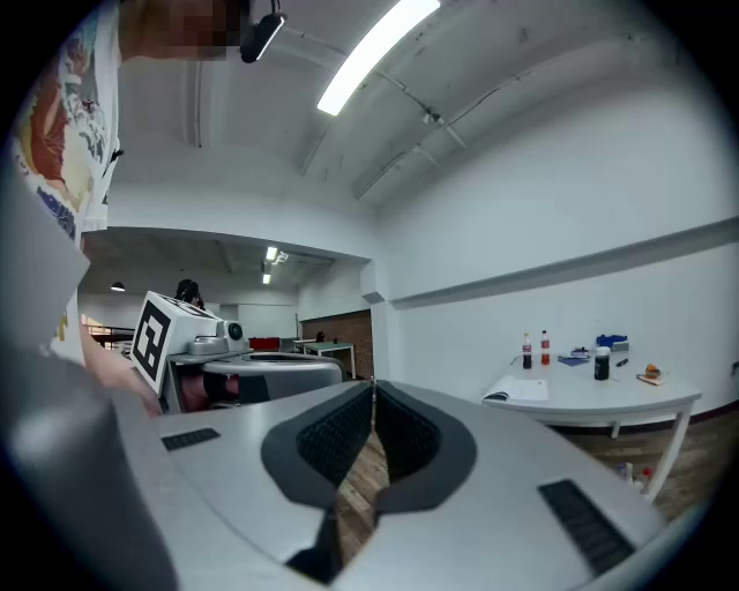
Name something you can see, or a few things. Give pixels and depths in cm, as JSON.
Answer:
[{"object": "open book", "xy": [521, 393], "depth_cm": 60.2}]

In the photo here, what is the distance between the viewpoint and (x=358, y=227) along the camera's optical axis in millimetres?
2570

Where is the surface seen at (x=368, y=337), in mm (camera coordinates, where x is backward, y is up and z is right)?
(-3236, -804, -59)

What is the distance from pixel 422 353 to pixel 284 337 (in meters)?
5.551

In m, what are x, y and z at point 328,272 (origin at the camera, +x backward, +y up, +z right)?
(-4.558, 0.588, -1.160)

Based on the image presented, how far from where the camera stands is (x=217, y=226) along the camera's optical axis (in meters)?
1.500

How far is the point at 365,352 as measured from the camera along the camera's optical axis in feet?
10.860

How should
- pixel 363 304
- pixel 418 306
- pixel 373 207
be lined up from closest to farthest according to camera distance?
pixel 418 306, pixel 373 207, pixel 363 304

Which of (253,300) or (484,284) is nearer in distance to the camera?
(484,284)

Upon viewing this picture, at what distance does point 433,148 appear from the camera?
5.420ft

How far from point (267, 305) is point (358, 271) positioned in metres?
4.461

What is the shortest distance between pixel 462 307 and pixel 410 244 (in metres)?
1.043

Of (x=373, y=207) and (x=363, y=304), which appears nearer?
(x=373, y=207)

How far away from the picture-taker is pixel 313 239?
7.075ft

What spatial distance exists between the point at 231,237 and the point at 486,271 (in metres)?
2.740

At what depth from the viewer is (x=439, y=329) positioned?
2003 millimetres

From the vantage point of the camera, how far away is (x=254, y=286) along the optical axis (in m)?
5.758

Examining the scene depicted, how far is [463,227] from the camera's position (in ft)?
5.343
